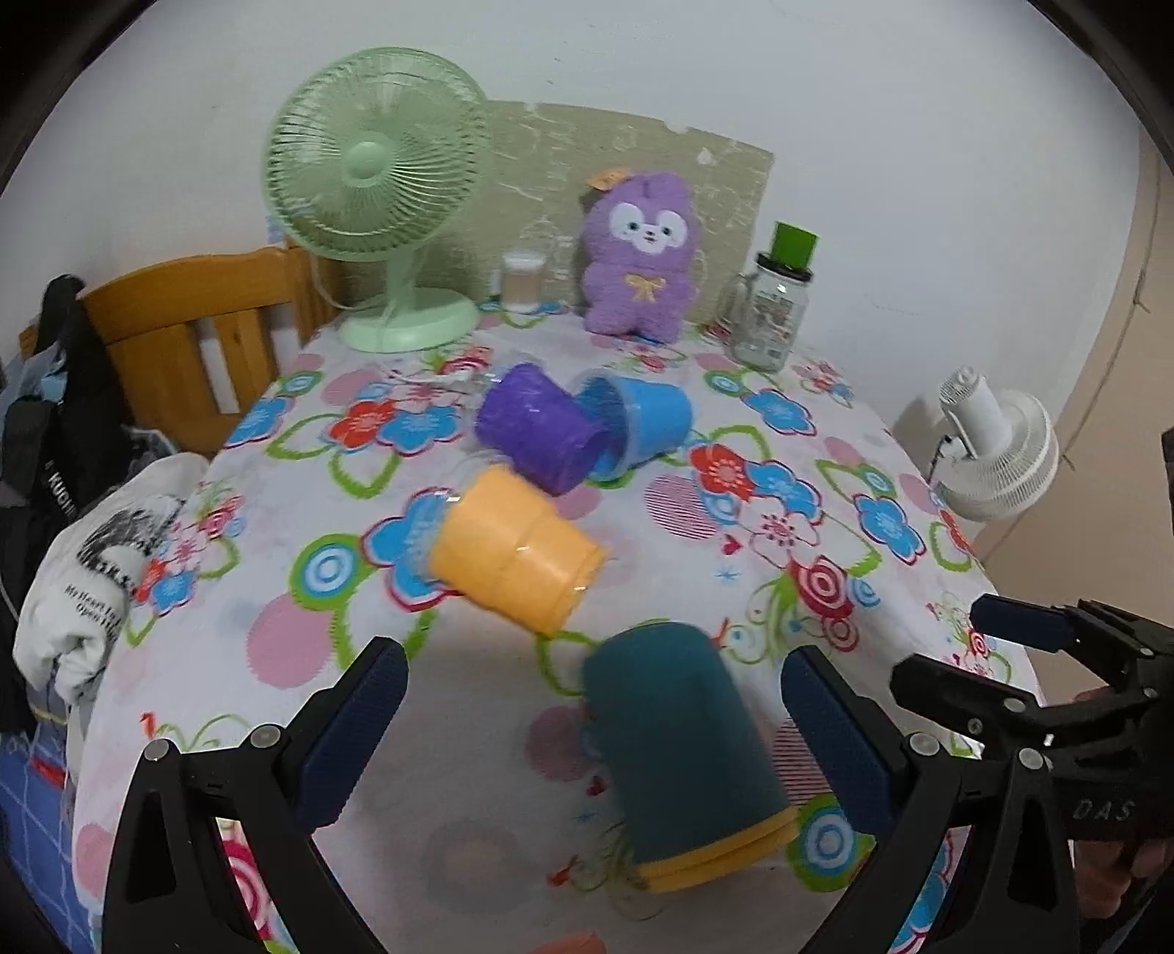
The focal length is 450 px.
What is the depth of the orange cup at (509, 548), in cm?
20.1
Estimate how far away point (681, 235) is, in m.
0.453
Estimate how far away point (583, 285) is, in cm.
49.2
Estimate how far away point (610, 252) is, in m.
0.458
